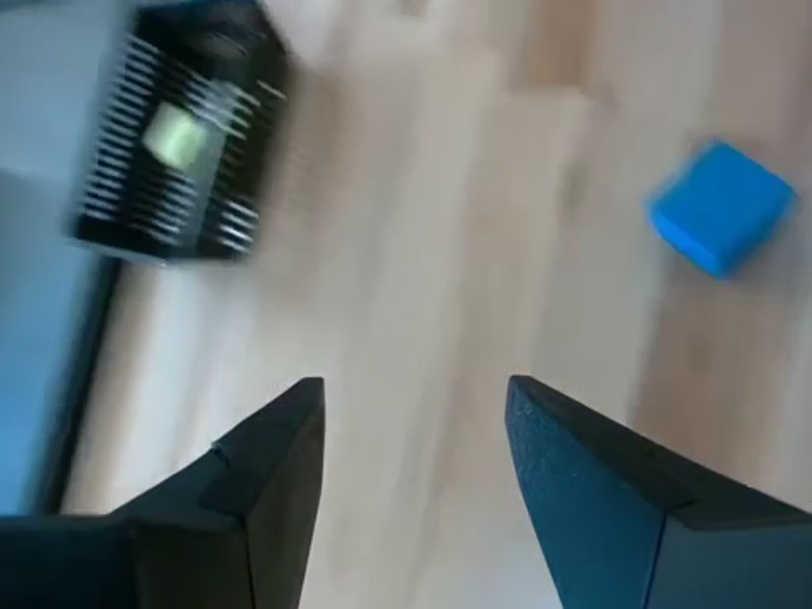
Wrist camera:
**Question:** what in-plane offset gets the end effector aligned with the blue block at (x=719, y=208) in the wrist cam view
Reply in plain English.
**Answer:** Correction is 4.0 in to the right and 1.0 in up.

**Question:** Estimate the camera's range to the blue block at (x=719, y=208). Reply in plain English.
**Answer:** Looks like 6.9 in.

